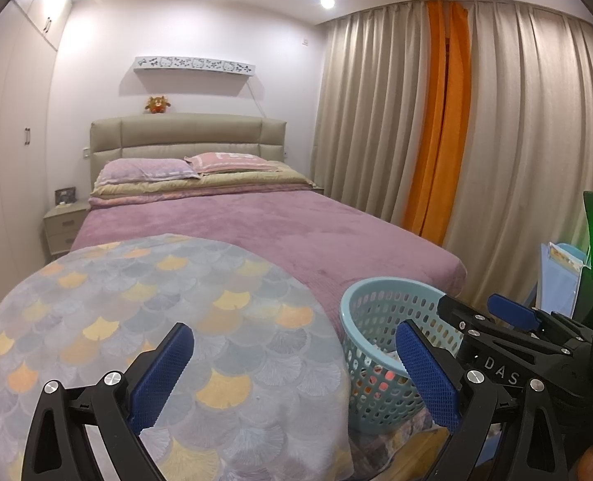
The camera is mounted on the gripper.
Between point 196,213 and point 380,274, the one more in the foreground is point 380,274.
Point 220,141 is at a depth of 2.13 m.
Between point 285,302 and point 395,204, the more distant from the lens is point 395,204.
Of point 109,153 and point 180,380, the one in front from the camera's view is point 180,380.
